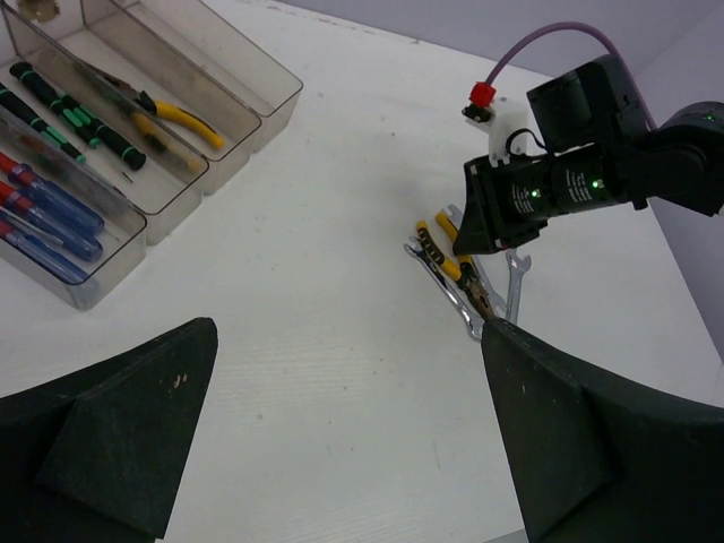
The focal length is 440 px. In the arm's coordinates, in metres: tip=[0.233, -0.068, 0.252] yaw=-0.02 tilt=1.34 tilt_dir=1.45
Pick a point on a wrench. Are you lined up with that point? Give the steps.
Wrench: pixel (473, 321)
Going straight down, the gripper lands at: (229, 419)
Offset right in the picture ≈ 0.261 m
Offset up in the picture ≈ 0.122 m
Picture right, in the arm's axes = (cos(yaw), sin(yaw)) = (cos(-0.02), sin(-0.02)) = (1.000, -0.020)
Picture up, in the arm's axes = (-sin(yaw), cos(yaw)) = (0.020, 1.000)
Move = offset right × picture right + offset up × picture up = 0.261 × (1.000, -0.020) + 0.122 × (0.020, 1.000) = (0.263, 0.117) m
Target = tip + move = (0.233, -0.068) + (0.263, 0.117) = (0.496, 0.049) m
Length of the move = √(0.263² + 0.117²) = 0.288 m
Lined up (within 0.02 m)? 0.288 ≥ 0.02, so no
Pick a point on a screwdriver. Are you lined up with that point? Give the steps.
Screwdriver: pixel (86, 248)
Going straight down, the gripper lands at: (229, 419)
Offset right in the picture ≈ -0.135 m
Offset up in the picture ≈ 0.128 m
Picture right, in the arm's axes = (cos(yaw), sin(yaw)) = (cos(-0.02), sin(-0.02)) = (1.000, -0.020)
Picture up, in the arm's axes = (-sin(yaw), cos(yaw)) = (0.020, 1.000)
Move = offset right × picture right + offset up × picture up = -0.135 × (1.000, -0.020) + 0.128 × (0.020, 1.000) = (-0.132, 0.131) m
Target = tip + move = (0.233, -0.068) + (-0.132, 0.131) = (0.101, 0.063) m
Length of the move = √((-0.132)² + 0.131²) = 0.186 m
Lined up (within 0.02 m)? 0.186 ≥ 0.02, so no
